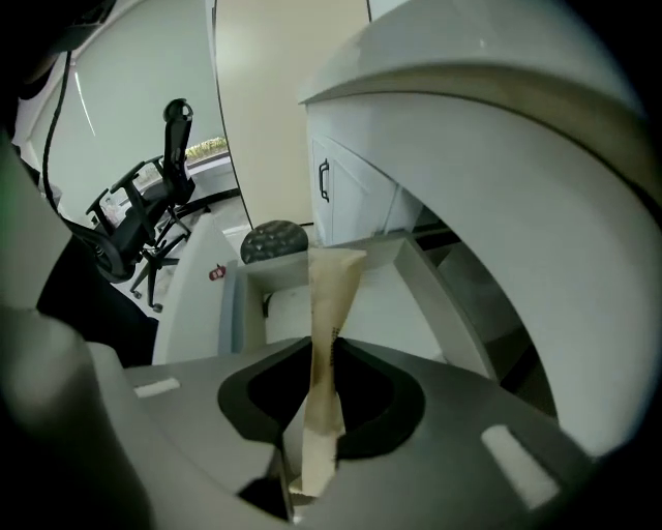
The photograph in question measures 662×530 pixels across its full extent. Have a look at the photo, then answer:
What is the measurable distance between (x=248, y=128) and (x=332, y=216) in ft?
2.640

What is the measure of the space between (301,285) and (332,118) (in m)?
0.358

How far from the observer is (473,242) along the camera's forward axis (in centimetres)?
8.8

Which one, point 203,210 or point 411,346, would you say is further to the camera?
point 203,210

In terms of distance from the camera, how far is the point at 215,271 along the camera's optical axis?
5.47 inches

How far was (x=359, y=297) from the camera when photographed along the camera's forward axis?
8.47 inches

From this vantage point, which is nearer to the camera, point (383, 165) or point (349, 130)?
point (383, 165)

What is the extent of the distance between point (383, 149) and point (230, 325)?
9.93 inches

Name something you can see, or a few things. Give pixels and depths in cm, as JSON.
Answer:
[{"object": "open drawer", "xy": [233, 312], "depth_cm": 14.5}, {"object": "tan paper packet", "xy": [333, 301], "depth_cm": 10.4}]

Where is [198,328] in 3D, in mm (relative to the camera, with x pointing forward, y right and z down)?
(97, -105, 53)

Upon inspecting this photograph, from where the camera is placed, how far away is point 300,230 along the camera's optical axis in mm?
798

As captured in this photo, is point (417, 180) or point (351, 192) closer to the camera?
point (417, 180)

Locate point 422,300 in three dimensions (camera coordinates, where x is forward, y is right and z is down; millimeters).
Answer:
(188, 124, 51)

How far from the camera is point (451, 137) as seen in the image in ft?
0.247

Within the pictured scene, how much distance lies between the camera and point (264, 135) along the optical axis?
0.722m

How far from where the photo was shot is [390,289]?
21.8cm

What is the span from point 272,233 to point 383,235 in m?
0.684

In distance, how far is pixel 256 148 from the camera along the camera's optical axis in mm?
763
